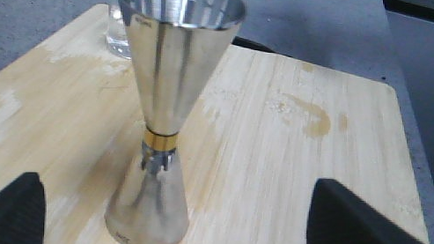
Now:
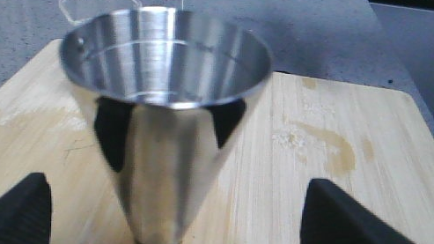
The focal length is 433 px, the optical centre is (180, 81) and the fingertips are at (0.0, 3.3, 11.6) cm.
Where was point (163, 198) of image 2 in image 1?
[168, 91]
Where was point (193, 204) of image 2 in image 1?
[186, 100]
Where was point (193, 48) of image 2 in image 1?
[198, 4]
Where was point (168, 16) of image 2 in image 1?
out of view
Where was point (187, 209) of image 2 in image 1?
[182, 102]
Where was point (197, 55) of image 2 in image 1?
[200, 9]
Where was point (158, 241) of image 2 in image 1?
[161, 127]
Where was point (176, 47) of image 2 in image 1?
[188, 2]
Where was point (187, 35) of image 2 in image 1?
out of view
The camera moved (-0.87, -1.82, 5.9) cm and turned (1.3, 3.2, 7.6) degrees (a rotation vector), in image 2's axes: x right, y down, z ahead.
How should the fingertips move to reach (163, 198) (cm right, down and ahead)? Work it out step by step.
In image 1: (168, 91)
Lens distortion: small
Corrected for the turn = (168, 91) rotated by (-1.3, -3.2, -7.6) degrees = (146, 104)
Shift in y = 104 - 198 = -94 px
Pixels from centre = 104 - 81 = 23 px
Depth = (focal length · move down - pixels from centre · move ahead) / shift = (433 · (-1.82) - 23 · 5.9) / (-94) = (-788.06 - 135.7) / (-94) = -923.76 / (-94) = 9.8 cm
Right of the camera = (x - centre x) · depth / focal length = (163 - 180) · 9.8 / 433 = -0.4 cm
Down from the camera = (y - centre y) · depth / focal length = (198 - 81) · 9.8 / 433 = 2.6 cm
Offset = (right, down, depth) - fingertips = (-0.4, 2.6, 9.8) - (0.0, 3.3, 11.6) = (-0.4, -0.7, -1.8) cm
Between the fingers? maybe
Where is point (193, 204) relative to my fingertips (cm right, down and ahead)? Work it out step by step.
In image 1: (186, 100)
Lens distortion: small
Corrected for the turn = (186, 100) rotated by (-1.3, -3.2, -7.6) degrees = (165, 110)
Shift in y = 110 - 204 = -94 px
Pixels from centre = 110 - 81 = 29 px
Depth = (focal length · move down - pixels from centre · move ahead) / shift = (433 · (-1.82) - 29 · 5.9) / (-94) = (-788.06 - 171.1) / (-94) = -959.16 / (-94) = 10.2 cm
Right of the camera = (x - centre x) · depth / focal length = (193 - 180) · 10.2 / 433 = 0.3 cm
Down from the camera = (y - centre y) · depth / focal length = (204 - 81) · 10.2 / 433 = 2.9 cm
Offset = (right, down, depth) - fingertips = (0.3, 2.9, 10.2) - (0.0, 3.3, 11.6) = (0.3, -0.4, -1.4) cm
Between the fingers? yes
